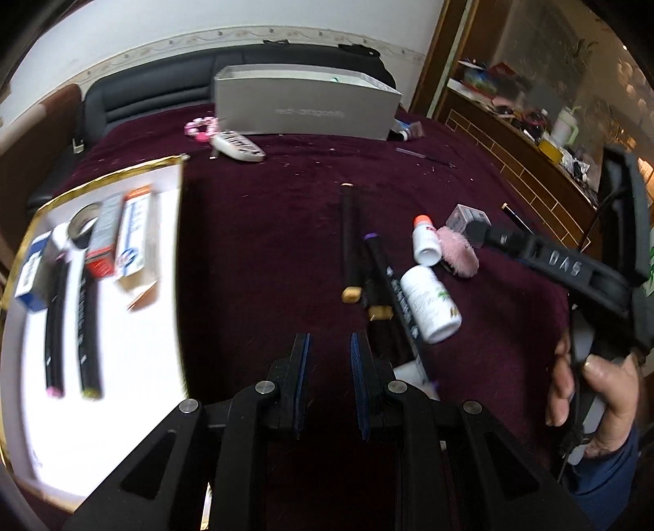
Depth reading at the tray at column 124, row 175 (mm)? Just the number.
196
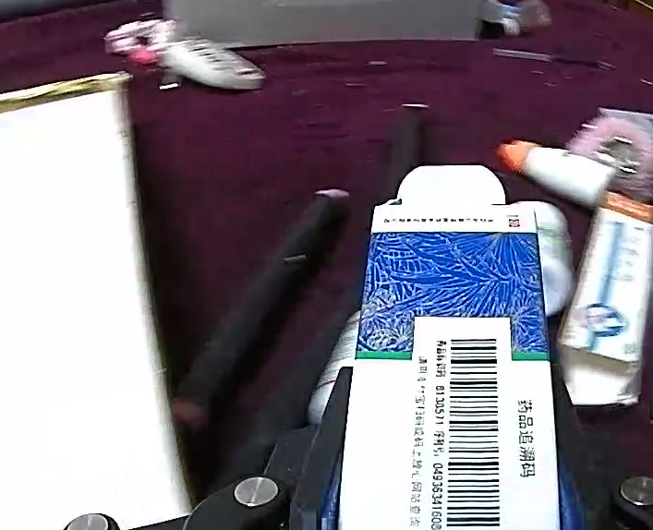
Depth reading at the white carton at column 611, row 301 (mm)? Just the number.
216
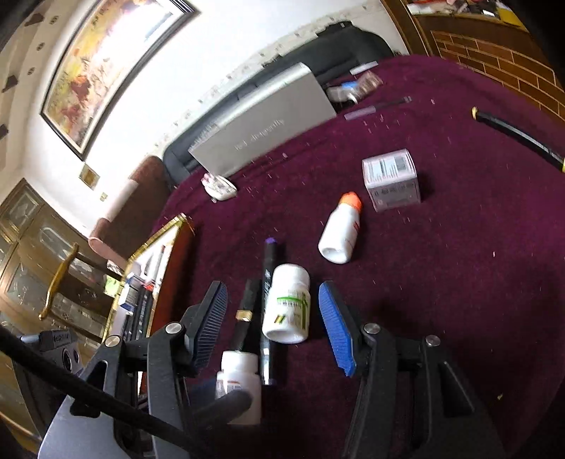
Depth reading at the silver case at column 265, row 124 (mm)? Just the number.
358
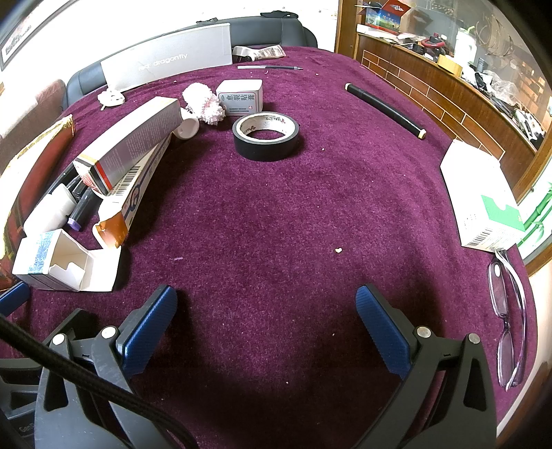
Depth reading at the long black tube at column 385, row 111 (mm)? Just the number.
226
